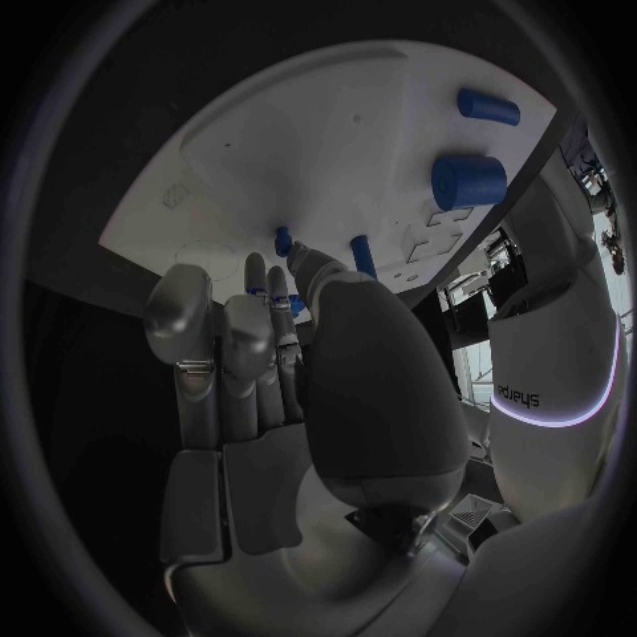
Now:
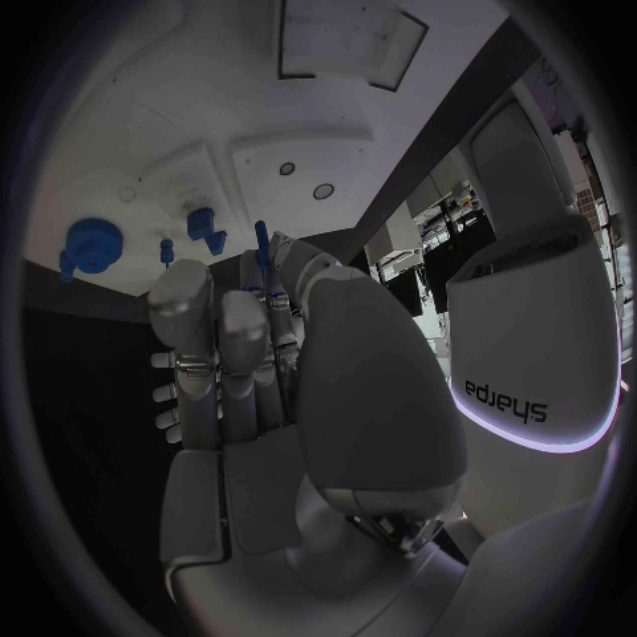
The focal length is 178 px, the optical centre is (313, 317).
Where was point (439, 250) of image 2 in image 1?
[504, 271]
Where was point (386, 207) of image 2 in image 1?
[448, 270]
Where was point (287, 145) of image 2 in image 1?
[399, 268]
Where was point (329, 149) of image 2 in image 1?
[418, 264]
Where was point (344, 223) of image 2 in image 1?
[421, 284]
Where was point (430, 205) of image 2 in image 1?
[490, 231]
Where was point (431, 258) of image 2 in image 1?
[495, 280]
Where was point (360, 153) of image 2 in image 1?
[432, 260]
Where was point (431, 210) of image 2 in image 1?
[493, 235]
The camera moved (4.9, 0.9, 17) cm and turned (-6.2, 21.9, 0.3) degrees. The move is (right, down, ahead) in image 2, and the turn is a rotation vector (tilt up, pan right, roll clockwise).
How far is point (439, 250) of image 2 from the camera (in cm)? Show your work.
Match in image 1: (504, 271)
Lens distortion: too large to triangulate
Depth ≈ 93.9 cm
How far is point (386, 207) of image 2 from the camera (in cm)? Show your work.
Match in image 1: (448, 270)
Lens distortion: too large to triangulate
Depth ≈ 24.5 cm
